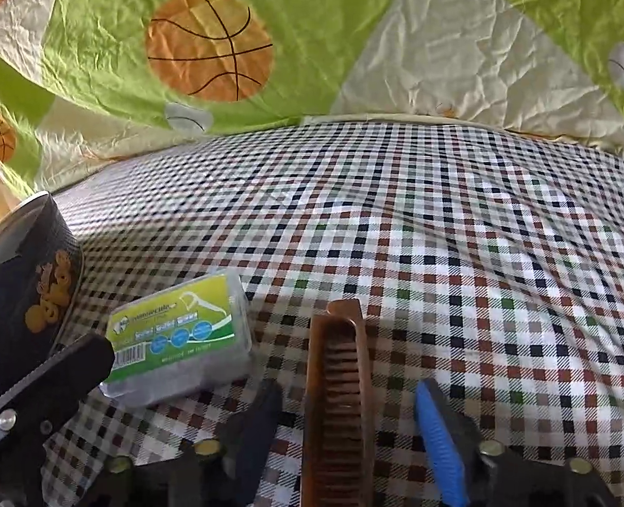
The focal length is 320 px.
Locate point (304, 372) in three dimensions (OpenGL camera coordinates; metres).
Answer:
(-0.004, -0.051, -0.131)

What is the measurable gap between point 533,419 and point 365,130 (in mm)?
314

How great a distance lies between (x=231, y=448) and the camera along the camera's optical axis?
69 mm

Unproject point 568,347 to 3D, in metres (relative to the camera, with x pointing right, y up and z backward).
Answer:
(0.120, -0.039, -0.108)

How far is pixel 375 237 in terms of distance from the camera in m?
0.187

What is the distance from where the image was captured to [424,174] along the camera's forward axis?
0.243 meters

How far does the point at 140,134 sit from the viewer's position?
1.312 ft

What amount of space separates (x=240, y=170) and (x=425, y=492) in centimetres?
29.4

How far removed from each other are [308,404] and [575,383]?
0.394 feet

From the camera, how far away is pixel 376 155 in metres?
0.275

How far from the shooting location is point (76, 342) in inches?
3.20

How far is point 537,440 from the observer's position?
0.280ft

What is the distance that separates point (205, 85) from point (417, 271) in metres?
0.327

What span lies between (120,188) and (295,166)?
24.2cm

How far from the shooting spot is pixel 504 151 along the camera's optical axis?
26.4 cm

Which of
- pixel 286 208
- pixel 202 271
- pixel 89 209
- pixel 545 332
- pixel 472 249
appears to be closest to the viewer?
pixel 545 332

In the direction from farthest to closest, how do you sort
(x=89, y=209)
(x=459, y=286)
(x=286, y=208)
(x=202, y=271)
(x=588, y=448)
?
(x=89, y=209), (x=286, y=208), (x=202, y=271), (x=459, y=286), (x=588, y=448)

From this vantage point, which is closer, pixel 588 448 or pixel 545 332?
pixel 588 448

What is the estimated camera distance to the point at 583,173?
0.726 feet

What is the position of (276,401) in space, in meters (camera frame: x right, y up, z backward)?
(-0.014, -0.053, -0.106)

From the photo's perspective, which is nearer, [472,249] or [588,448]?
[588,448]

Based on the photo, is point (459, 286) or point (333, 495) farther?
point (459, 286)

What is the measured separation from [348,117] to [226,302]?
290 mm
